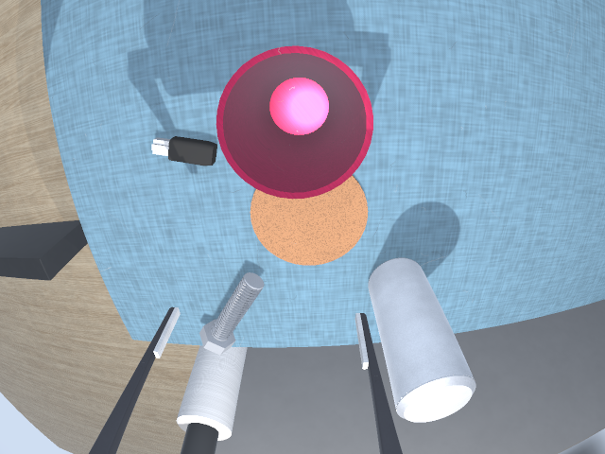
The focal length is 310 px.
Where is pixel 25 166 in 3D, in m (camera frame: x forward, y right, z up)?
(1.023, -1.301, 0.281)

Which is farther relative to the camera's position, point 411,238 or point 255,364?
point 255,364

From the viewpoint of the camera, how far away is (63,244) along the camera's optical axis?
3.275 feet

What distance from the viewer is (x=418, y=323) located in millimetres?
190

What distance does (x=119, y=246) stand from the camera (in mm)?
265

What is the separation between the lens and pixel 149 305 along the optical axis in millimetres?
298

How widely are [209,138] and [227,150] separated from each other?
101 millimetres

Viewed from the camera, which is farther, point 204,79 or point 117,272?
point 117,272

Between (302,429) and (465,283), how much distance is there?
47.1cm

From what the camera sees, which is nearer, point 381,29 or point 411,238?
point 381,29

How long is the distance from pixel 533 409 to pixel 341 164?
0.75 m

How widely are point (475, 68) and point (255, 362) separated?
2.405 feet

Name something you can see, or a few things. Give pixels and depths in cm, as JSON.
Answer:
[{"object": "plug", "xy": [186, 150], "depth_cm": 20.9}, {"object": "cup", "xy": [294, 122], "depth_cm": 20.9}, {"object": "bolt", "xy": [231, 315], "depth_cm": 26.7}, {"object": "coaster", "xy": [311, 223], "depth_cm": 24.6}, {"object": "can", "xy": [418, 344], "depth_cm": 17.5}]

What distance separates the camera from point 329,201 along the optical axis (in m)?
0.24

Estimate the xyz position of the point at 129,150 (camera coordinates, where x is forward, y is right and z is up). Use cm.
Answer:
(22.2, -14.1, 6.2)

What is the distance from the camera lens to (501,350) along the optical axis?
65.0 centimetres

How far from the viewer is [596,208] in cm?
23.6

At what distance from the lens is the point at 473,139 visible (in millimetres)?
214
